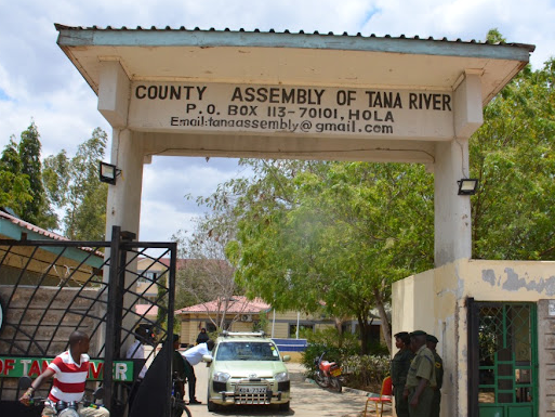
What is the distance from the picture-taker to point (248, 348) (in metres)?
14.9

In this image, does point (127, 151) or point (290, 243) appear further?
point (290, 243)

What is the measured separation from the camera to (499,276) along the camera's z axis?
314 inches

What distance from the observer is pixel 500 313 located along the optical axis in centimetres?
821

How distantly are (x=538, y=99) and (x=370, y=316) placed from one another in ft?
41.8

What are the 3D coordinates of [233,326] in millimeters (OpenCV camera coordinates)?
(-3220, 8601, 45968)

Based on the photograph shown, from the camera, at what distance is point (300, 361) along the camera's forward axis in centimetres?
3063

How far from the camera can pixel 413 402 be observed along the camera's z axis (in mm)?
7806

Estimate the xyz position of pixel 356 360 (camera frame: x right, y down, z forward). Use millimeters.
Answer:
(2363, 4532, 18642)

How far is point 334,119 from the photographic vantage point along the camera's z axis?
8.76 metres

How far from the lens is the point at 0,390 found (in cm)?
790

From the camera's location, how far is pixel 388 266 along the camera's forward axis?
1327 centimetres

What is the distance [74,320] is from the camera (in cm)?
809

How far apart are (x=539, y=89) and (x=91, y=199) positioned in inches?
1192

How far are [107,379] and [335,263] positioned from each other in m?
7.15

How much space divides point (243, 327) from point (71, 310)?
1536 inches

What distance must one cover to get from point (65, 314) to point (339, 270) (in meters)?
8.46

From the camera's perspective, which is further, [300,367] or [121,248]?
[300,367]

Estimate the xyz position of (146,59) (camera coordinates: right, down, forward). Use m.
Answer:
(-1.70, -1.94, 8.41)

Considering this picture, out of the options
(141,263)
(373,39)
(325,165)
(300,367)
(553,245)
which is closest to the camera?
(373,39)

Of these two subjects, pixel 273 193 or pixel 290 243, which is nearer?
pixel 290 243

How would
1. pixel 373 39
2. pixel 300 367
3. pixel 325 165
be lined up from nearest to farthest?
pixel 373 39 → pixel 325 165 → pixel 300 367

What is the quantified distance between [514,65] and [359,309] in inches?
542
